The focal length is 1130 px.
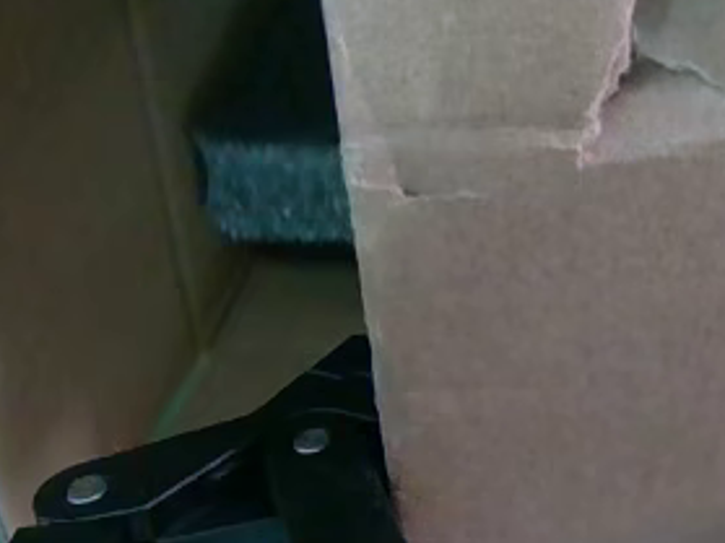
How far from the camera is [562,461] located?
0.118 metres

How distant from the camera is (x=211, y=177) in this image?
1.539 ft

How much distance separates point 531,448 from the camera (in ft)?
0.388

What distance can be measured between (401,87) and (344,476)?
0.041m

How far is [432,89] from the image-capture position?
10.2 cm

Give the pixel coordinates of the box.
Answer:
[643,141]

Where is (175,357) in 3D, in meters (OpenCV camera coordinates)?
(-0.071, 0.034, 0.471)

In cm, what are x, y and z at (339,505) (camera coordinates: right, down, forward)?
(-0.2, 2.3, 11.4)

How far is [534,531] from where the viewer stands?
123mm

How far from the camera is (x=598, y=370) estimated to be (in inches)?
4.42

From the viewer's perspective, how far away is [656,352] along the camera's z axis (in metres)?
0.110

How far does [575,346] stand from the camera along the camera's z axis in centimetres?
11.1
